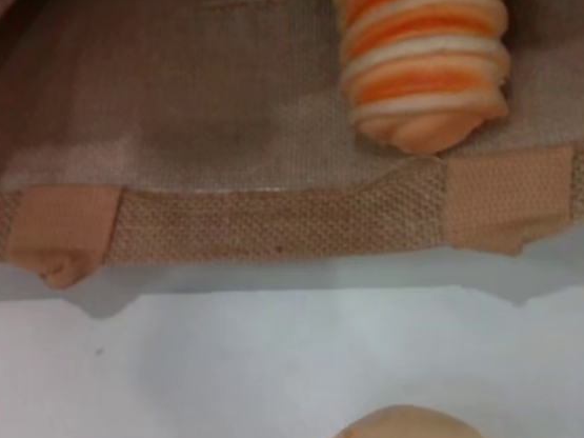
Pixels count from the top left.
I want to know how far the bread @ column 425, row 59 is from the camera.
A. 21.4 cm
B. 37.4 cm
A
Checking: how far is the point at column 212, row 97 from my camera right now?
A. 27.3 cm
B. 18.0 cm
A
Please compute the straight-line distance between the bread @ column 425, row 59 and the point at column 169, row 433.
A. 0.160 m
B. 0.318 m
A
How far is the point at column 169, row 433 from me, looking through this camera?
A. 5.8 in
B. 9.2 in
B
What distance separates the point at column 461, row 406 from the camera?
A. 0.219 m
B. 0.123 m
A
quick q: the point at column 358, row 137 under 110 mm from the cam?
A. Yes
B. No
B
